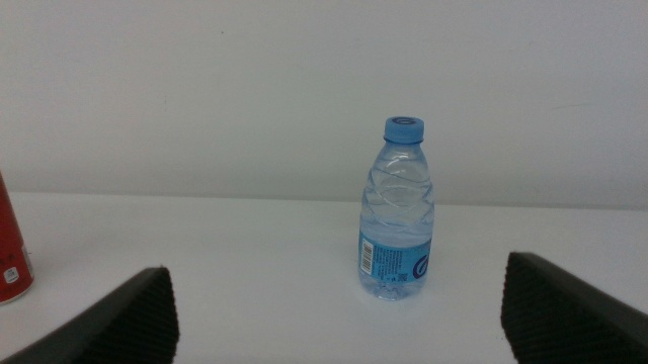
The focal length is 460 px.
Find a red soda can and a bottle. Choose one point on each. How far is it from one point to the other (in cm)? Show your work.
Red soda can: at (16, 272), depth ≈ 41.4 cm
Bottle: at (397, 215), depth ≈ 37.0 cm
Gap in the image plane ≈ 34.0 cm
Depth gap = 41.4 - 37.0 = 4.4 cm
Straight-line distance = sqrt(gap in the image plane^2 + depth gap^2) = sqrt(34.0^2 + 4.4^2) = 34.3 cm
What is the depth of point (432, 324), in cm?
40.7
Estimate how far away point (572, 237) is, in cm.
53.7
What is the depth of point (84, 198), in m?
0.607
